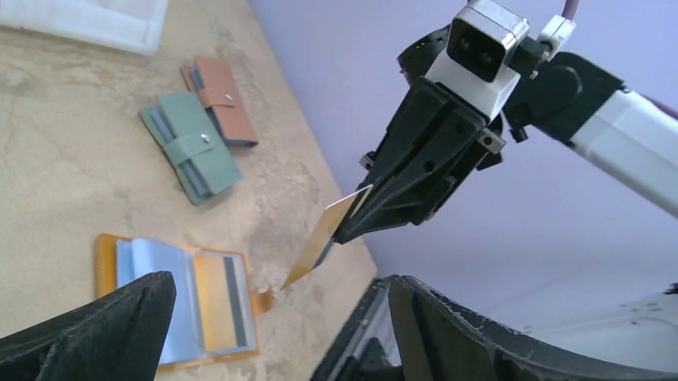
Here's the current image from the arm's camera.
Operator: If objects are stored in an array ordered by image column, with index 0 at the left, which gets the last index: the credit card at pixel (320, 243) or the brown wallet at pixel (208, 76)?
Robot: the credit card
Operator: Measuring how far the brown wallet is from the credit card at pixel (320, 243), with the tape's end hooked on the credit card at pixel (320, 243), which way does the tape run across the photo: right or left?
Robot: left
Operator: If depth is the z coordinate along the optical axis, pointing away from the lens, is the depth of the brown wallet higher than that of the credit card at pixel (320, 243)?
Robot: yes
